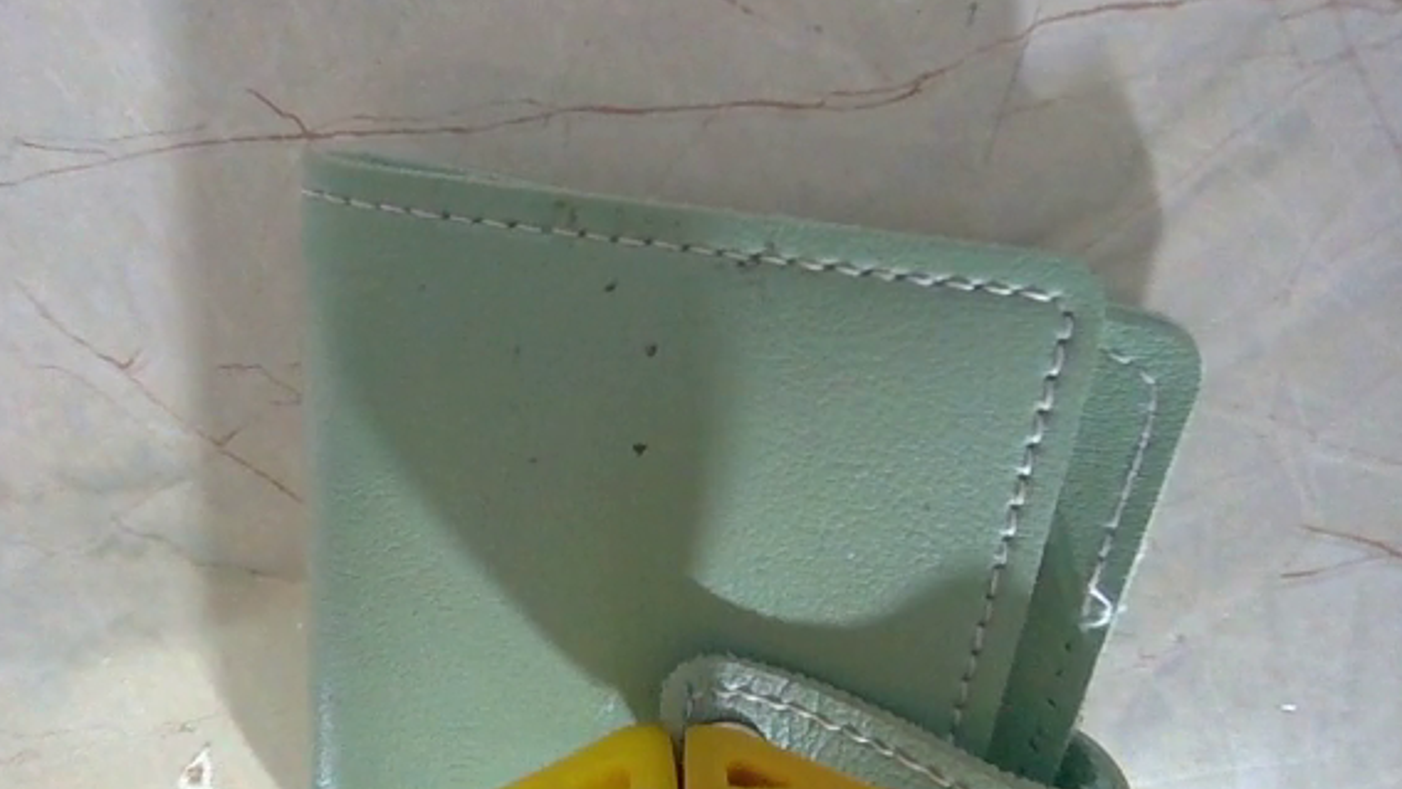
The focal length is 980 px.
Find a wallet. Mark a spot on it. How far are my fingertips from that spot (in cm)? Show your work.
Where the fingertips would meet: pixel (681, 785), depth ~ 9.3 cm
Wallet: pixel (812, 483), depth ~ 8.4 cm
Ahead = object depth - fingertip depth = 8.4 - 9.3 = -0.9 cm
Right of the fingertips ~ 1.1 cm
Down from the fingertips ~ -2.9 cm
Distance = sqrt(ahead**2 + right**2 + down**2) = sqrt((-0.9)**2 + 1.1**2 + (-2.9)**2) = 3.2 cm
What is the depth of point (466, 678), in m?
0.101
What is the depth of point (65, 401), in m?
0.120
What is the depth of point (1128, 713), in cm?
9.7
